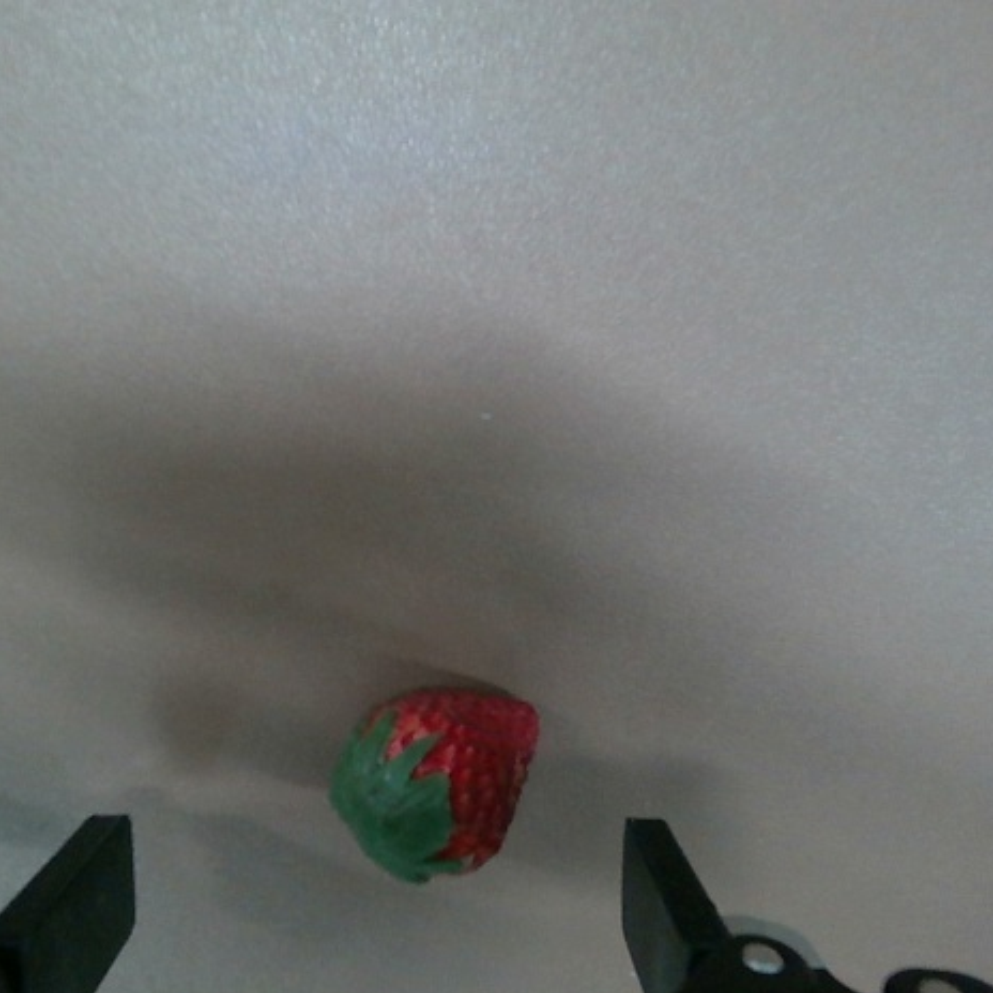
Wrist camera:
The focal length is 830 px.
Could you tell me the side and height adjustment to line the gripper up with the strawberry?
1: right 1.0 cm, up 2.4 cm
2: right 1.0 cm, down 2.4 cm
1: right 1.0 cm, up 2.4 cm
